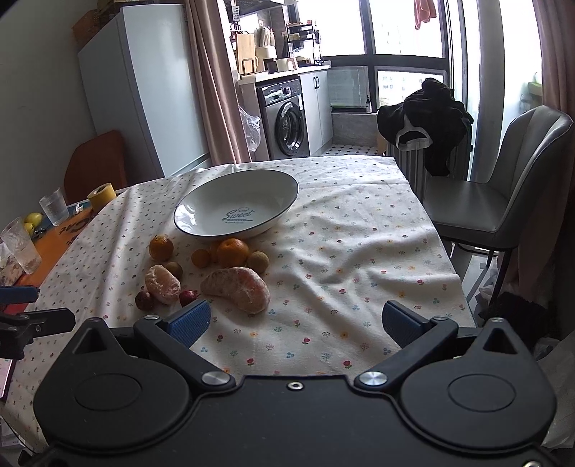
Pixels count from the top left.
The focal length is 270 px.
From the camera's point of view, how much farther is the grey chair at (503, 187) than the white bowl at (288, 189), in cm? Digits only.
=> 46
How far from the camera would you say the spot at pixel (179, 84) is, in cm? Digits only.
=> 105
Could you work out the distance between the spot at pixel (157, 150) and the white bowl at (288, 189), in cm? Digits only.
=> 90
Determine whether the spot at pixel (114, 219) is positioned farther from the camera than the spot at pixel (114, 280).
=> yes
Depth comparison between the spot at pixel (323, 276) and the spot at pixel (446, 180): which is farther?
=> spot at pixel (446, 180)
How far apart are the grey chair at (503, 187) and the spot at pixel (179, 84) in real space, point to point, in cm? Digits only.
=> 157
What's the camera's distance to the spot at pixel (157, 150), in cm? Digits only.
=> 104
